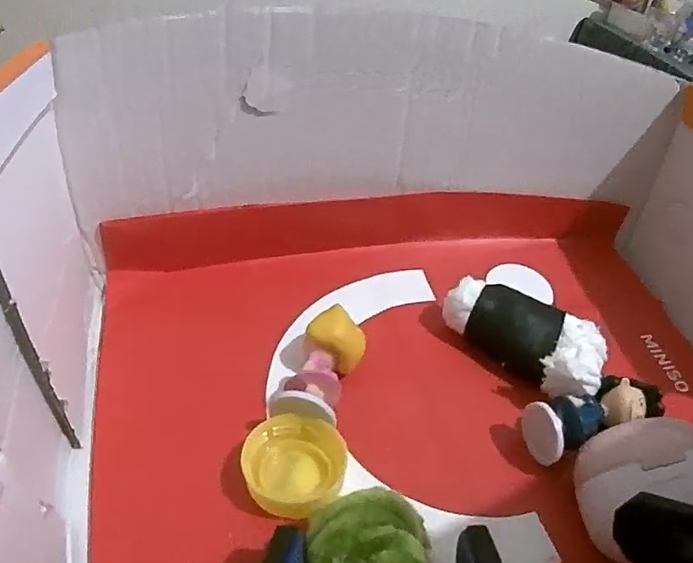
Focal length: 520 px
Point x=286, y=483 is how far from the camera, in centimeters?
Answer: 13.3 cm
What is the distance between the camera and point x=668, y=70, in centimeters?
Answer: 84.5 cm
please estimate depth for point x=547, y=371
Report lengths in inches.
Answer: 6.6 in
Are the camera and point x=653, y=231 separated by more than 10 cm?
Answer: yes
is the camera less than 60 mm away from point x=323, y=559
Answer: no
